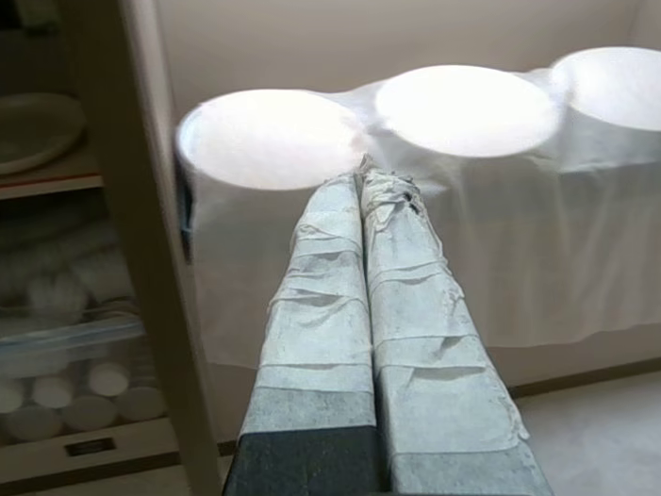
(1) Distance, the surface at (543, 45) to the surface at (627, 369)? Use cm.
Solution: ~60cm.
(2) Depth estimate for the surface at (537, 422), please. Use cm.
Solution: ~104cm.
(3) Estimate depth: the surface at (543, 45). Use cm.
Solution: ~109cm.
(4) Would you say the surface at (627, 369) or the surface at (377, 97) is farther from the camera?
Solution: The surface at (627, 369).
